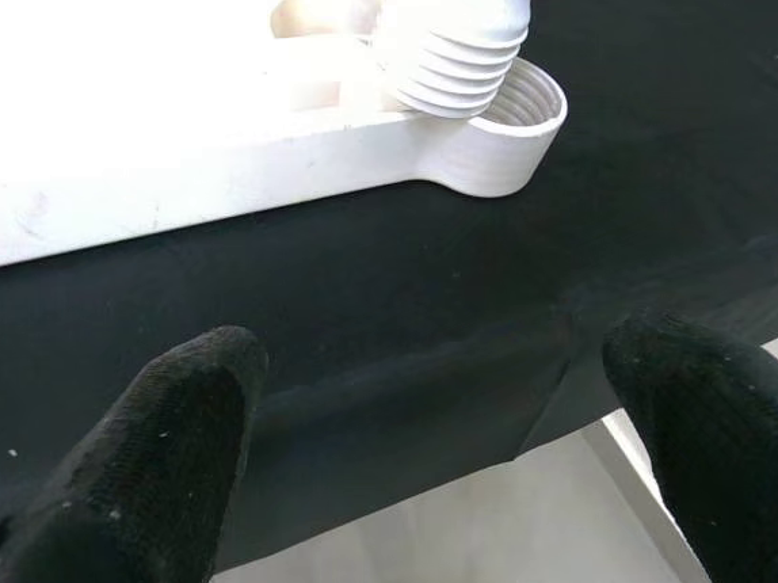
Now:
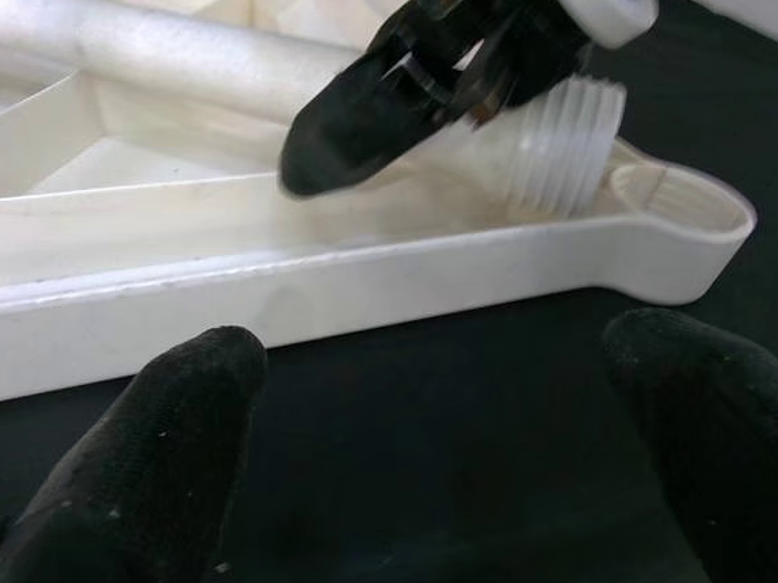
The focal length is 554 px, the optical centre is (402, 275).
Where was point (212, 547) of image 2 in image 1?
on the gripper
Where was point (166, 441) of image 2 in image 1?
on the gripper
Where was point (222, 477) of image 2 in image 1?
on the gripper
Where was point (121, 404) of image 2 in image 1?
on the gripper
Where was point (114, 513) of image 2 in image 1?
on the gripper
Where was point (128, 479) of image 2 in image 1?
on the gripper
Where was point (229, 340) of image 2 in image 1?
on the gripper
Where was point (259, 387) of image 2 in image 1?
on the gripper
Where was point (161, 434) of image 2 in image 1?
on the gripper
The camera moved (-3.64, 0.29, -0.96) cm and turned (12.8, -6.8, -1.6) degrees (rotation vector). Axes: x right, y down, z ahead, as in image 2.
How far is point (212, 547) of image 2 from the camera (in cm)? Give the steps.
In image 1: it moves with the camera, so can't triangulate
Depth by eye ≈ 7.0 cm
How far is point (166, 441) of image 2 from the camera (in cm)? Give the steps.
In image 1: it moves with the camera, so can't triangulate
Depth by eye ≈ 6.7 cm
